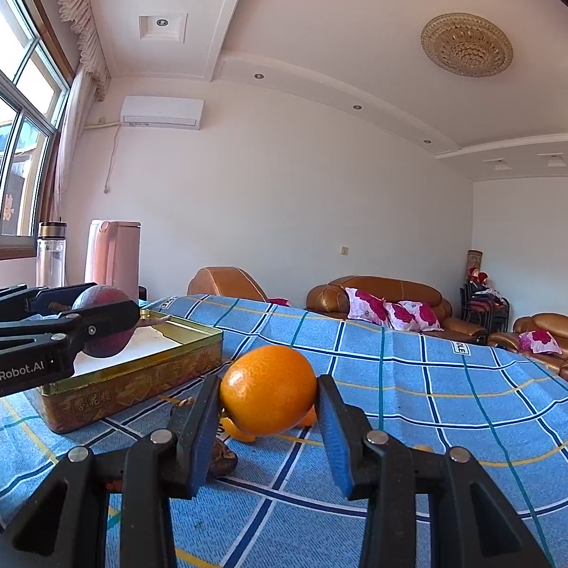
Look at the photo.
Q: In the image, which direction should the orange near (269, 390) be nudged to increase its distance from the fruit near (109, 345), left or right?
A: right
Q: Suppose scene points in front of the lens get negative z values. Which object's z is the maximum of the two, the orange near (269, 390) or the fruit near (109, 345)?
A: the orange
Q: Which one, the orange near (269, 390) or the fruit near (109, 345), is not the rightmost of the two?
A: the fruit
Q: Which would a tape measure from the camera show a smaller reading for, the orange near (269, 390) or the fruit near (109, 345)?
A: the orange
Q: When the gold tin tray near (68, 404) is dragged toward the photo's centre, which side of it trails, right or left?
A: left
